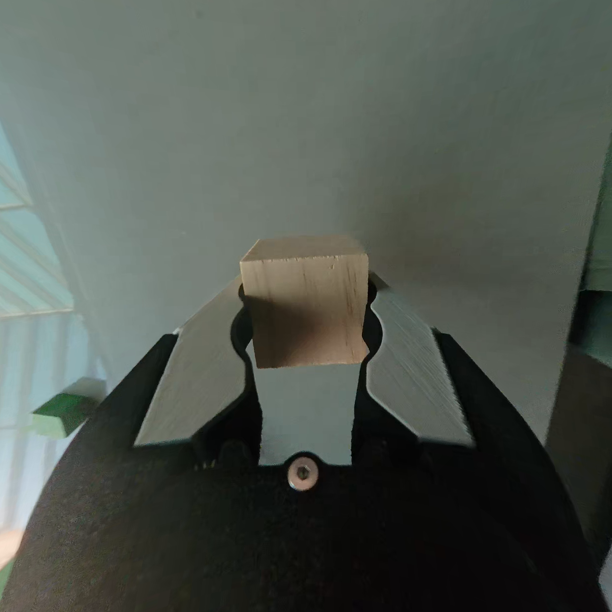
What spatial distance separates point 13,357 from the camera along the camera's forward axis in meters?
0.241

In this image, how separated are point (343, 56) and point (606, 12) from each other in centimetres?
13.4

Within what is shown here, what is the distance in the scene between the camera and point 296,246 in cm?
12.6

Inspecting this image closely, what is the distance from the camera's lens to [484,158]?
6.34 inches

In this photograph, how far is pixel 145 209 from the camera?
0.616ft

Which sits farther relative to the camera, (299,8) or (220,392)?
(299,8)

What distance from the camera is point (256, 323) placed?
0.380ft

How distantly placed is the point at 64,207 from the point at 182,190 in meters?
0.087

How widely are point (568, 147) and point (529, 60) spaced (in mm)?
54

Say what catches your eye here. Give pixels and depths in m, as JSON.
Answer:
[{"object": "grey table", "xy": [302, 118], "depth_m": 0.162}, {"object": "green block", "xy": [62, 412], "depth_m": 0.233}, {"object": "plain wooden cube", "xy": [306, 311], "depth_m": 0.114}]

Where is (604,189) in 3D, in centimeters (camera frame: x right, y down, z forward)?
(18.1, -7.1, 16.0)

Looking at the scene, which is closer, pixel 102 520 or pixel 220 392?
pixel 102 520

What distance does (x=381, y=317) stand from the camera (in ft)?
0.326

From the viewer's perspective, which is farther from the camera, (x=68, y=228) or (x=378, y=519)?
(x=68, y=228)

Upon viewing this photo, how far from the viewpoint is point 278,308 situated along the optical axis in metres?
0.113

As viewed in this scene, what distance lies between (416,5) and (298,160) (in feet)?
0.316

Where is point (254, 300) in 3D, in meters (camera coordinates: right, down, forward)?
(-0.021, -0.002, 0.112)

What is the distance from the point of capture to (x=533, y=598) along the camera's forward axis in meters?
0.039
